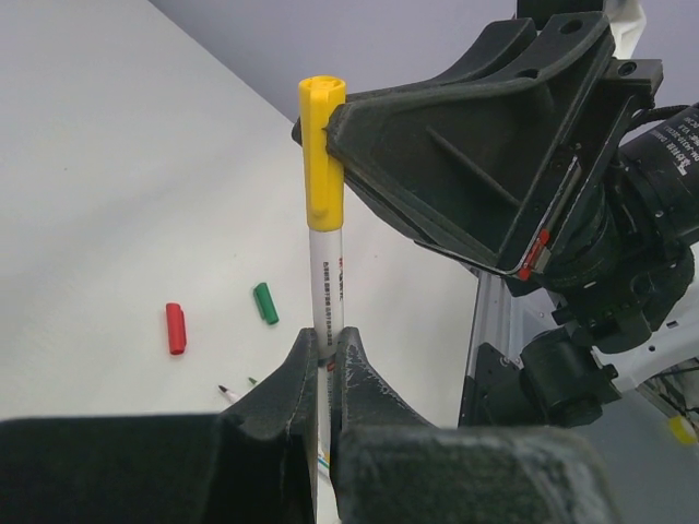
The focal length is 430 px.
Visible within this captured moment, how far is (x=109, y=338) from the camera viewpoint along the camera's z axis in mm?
305

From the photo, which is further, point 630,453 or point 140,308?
point 630,453

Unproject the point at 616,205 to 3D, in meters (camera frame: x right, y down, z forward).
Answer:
(0.134, -0.031, 0.216)

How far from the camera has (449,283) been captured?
63.3cm

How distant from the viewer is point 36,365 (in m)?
0.270

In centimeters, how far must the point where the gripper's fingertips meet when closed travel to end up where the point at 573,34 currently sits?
13.8

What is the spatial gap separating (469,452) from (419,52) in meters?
0.644

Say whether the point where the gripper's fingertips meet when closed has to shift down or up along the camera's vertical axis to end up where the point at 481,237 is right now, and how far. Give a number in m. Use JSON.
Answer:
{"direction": "up", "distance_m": 0.035}

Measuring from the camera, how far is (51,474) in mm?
31

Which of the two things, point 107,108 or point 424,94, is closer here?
point 424,94

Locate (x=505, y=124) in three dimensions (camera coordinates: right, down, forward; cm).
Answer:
(5.2, -4.8, 14.5)

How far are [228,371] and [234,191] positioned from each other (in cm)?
21.8

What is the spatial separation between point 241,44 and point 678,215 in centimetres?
65.1

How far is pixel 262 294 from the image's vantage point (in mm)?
402

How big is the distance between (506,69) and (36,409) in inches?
12.31

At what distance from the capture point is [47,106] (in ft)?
1.307

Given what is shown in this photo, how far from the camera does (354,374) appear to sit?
104 millimetres

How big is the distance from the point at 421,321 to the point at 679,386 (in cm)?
79.6

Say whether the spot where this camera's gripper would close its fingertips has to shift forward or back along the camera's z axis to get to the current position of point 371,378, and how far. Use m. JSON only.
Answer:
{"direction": "back", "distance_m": 0.046}

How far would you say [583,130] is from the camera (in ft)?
0.519

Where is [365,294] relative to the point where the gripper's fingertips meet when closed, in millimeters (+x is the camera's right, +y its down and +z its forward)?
(20, 9, 356)

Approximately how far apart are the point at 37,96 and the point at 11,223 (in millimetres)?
160

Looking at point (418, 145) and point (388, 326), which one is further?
point (388, 326)

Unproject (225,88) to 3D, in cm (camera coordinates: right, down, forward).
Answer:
(-18.3, -25.0, 59.7)

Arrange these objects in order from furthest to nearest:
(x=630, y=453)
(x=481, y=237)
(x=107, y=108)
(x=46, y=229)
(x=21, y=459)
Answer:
(x=630, y=453) > (x=107, y=108) > (x=46, y=229) > (x=481, y=237) > (x=21, y=459)

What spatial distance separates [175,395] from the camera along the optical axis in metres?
0.308

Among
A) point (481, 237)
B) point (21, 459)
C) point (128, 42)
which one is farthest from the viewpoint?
point (128, 42)
